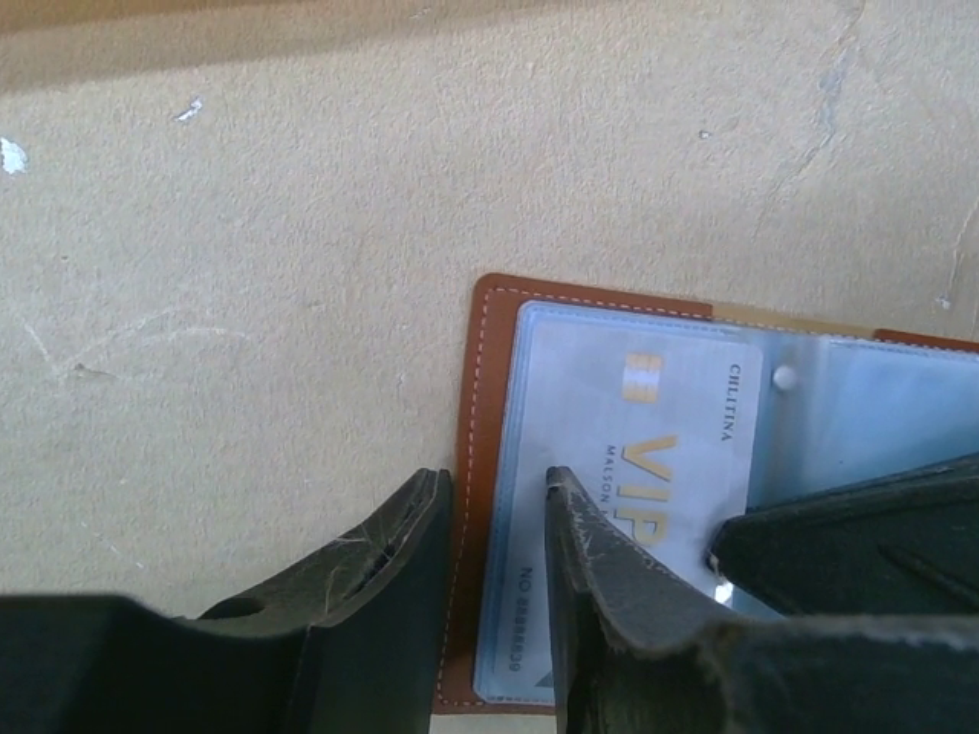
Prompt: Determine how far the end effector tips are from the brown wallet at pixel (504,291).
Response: ~0.04 m

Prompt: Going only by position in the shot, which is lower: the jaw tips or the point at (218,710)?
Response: the point at (218,710)

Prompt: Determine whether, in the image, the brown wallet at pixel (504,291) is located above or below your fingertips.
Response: above

